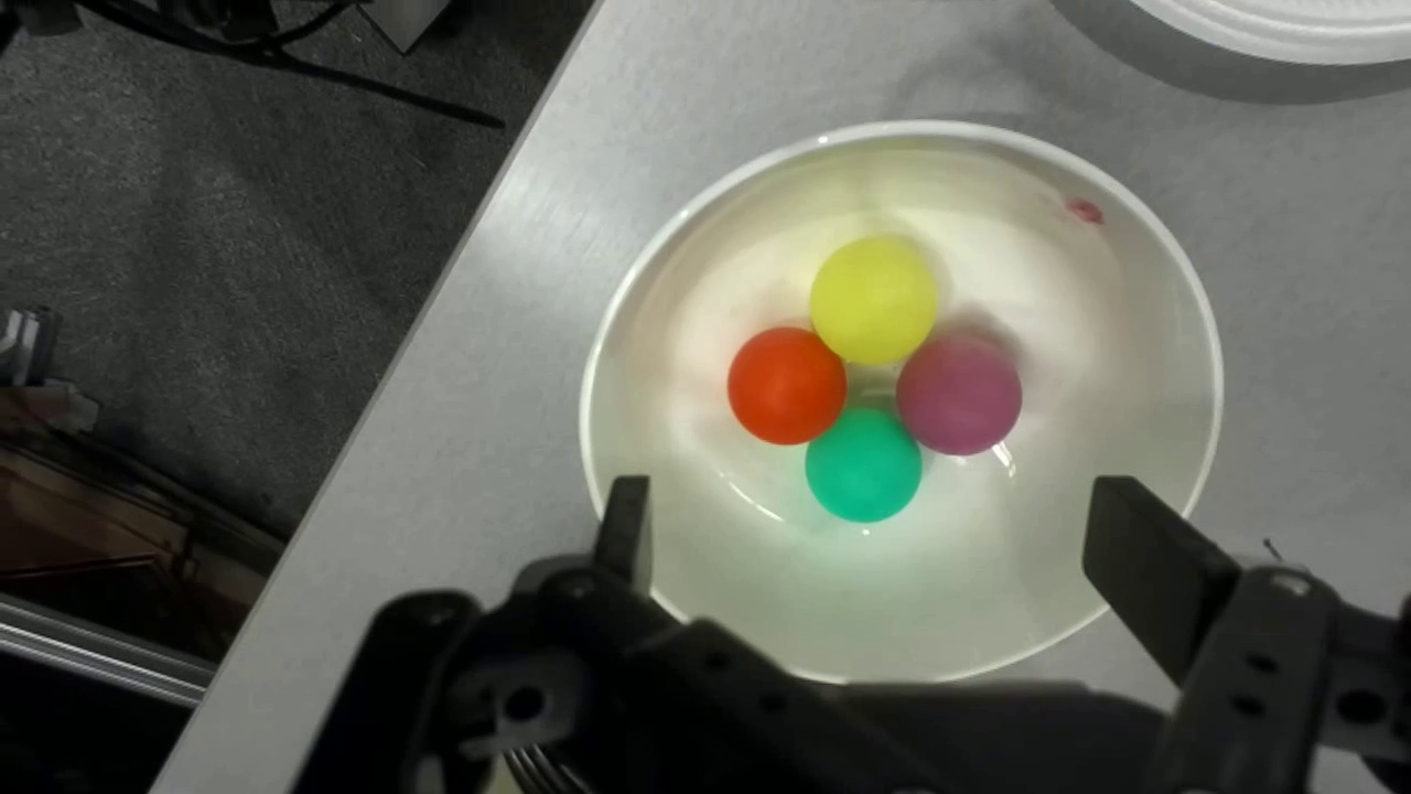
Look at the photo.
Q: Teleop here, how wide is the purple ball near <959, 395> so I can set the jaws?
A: 3.9 centimeters.
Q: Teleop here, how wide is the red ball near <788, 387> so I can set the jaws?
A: 3.9 centimeters.
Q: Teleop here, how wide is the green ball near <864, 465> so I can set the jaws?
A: 3.8 centimeters.
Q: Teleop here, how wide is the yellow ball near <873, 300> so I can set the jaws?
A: 3.9 centimeters.
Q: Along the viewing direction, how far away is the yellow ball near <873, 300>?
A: 24.3 centimeters.
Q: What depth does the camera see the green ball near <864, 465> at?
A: 26.6 centimeters.
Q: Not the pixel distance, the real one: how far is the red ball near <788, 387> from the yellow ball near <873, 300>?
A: 3.8 centimeters.
